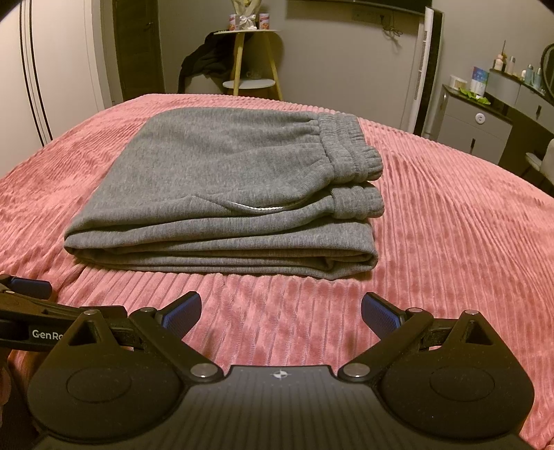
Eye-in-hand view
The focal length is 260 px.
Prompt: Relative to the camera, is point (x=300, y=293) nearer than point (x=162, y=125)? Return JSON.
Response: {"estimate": true}

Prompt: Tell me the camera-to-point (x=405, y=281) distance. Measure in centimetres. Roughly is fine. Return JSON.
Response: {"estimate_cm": 22}

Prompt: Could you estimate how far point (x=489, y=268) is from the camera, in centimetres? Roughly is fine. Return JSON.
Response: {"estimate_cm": 22}

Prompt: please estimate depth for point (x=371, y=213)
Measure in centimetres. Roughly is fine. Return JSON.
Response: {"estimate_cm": 21}

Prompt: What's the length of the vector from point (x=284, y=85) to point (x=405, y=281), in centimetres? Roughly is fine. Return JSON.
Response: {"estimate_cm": 194}

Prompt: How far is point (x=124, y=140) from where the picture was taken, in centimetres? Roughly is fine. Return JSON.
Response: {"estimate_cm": 43}

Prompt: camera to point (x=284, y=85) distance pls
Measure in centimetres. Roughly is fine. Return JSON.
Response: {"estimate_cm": 175}

